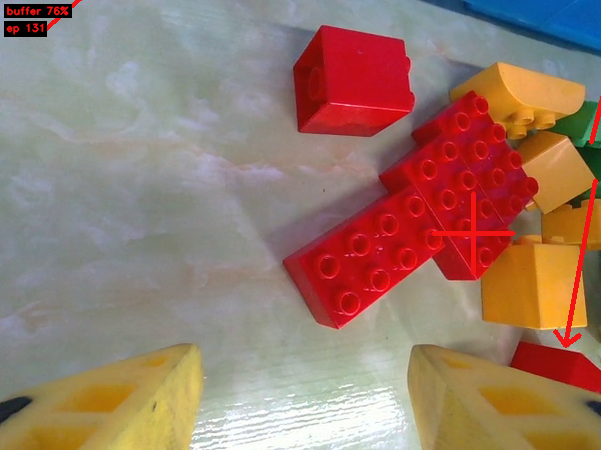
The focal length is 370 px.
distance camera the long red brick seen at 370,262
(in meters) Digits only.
0.148
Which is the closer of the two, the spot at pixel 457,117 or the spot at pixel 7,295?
spot at pixel 7,295
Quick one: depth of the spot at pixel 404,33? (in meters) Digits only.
0.196
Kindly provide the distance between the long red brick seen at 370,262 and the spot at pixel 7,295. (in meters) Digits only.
0.127
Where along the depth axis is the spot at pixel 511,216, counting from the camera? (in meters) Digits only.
0.178
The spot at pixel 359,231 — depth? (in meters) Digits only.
0.147
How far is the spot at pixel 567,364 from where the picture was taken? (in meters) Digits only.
0.171
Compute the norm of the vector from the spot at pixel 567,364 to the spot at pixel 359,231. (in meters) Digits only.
0.122
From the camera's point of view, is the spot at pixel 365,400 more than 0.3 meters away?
No.
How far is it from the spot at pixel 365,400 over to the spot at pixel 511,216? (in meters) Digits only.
0.111
